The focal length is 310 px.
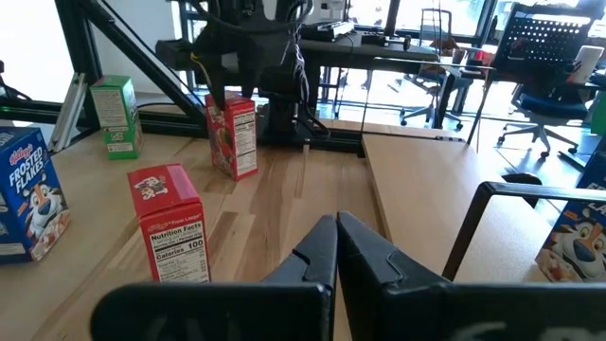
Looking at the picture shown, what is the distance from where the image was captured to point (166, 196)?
0.729 feet

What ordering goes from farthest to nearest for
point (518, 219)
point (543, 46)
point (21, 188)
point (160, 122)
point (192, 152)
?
point (543, 46)
point (160, 122)
point (192, 152)
point (518, 219)
point (21, 188)

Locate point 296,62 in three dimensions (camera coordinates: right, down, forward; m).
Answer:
(-0.020, -0.181, 0.517)

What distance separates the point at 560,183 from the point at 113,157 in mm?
3054

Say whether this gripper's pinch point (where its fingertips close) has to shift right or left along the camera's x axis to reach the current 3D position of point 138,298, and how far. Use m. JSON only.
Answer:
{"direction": "left", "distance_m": 0.030}

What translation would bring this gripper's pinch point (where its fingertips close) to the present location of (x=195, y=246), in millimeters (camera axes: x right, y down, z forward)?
(-97, 40, 126)

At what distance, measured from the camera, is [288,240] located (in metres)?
0.369

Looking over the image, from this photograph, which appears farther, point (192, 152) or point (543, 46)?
point (543, 46)

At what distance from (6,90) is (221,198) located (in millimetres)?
573

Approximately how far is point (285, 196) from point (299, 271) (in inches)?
15.32

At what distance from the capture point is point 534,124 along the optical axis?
3201 mm

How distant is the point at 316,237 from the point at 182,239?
0.176 metres

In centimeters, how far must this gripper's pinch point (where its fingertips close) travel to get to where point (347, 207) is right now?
33.2

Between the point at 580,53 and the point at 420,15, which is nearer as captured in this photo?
the point at 580,53

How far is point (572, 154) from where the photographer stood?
2.928 m

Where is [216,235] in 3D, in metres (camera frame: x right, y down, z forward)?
(-0.110, 0.078, 0.366)

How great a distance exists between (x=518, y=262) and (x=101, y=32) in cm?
69.9

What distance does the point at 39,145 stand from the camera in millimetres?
309

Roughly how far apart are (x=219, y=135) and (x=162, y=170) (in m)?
0.227

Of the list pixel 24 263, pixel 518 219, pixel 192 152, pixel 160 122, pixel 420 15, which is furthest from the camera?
pixel 420 15

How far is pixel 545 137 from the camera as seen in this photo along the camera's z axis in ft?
9.770

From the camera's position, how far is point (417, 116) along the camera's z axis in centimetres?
338.6

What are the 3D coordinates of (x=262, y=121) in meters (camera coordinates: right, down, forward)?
(-0.093, -0.098, 0.622)

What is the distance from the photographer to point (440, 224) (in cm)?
34.6

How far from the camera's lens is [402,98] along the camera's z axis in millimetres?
3527

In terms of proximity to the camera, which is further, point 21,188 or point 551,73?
point 551,73

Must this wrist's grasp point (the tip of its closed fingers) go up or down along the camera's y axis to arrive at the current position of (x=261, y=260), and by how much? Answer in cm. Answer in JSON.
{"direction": "down", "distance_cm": 8.0}
